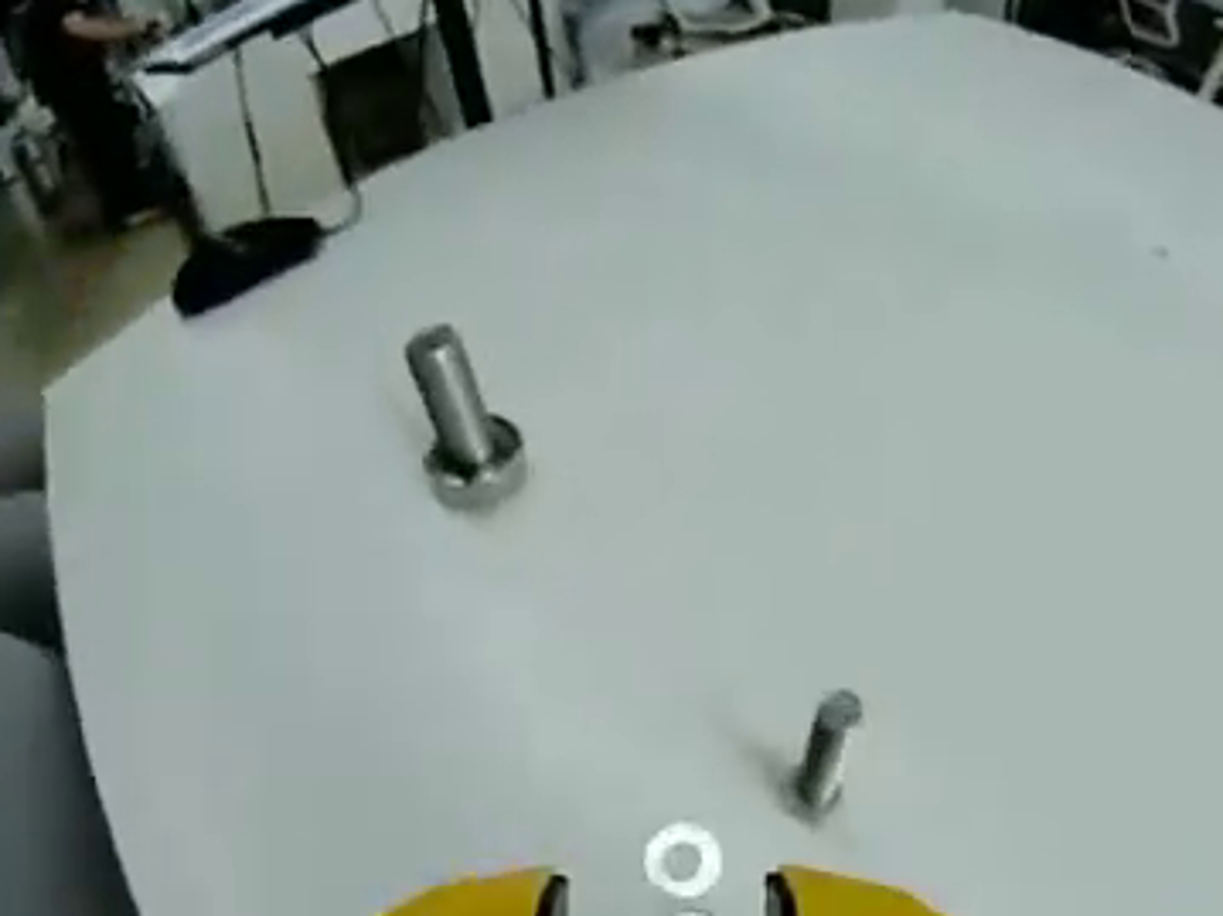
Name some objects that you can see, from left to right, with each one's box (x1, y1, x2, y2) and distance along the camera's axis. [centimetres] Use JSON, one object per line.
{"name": "metal bolt", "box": [405, 323, 525, 511], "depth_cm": 24.2}
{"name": "metal bolt", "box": [790, 691, 862, 817], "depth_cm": 16.0}

